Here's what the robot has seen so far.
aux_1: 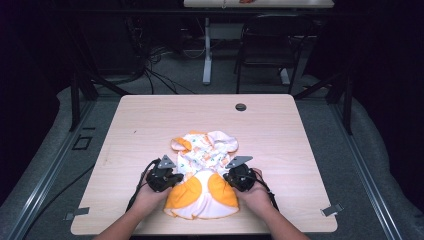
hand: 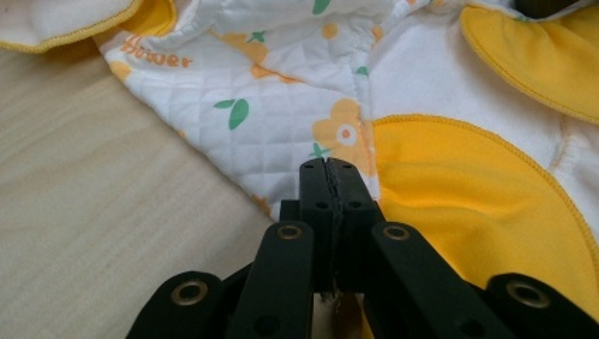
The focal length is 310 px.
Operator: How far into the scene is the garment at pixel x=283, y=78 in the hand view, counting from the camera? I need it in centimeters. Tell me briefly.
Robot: It's 12.3 cm away.
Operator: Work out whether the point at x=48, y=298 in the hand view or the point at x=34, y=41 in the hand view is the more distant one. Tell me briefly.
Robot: The point at x=34, y=41 in the hand view is the more distant one.
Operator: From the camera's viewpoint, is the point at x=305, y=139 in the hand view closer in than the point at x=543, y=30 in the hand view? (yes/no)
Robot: Yes
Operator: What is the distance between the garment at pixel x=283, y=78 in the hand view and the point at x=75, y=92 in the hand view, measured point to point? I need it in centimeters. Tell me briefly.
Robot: Just about 8.6 cm.
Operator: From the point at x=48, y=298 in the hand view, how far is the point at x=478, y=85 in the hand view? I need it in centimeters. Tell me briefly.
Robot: About 18.5 cm.
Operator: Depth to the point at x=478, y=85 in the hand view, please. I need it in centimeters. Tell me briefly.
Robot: About 14.1 cm.
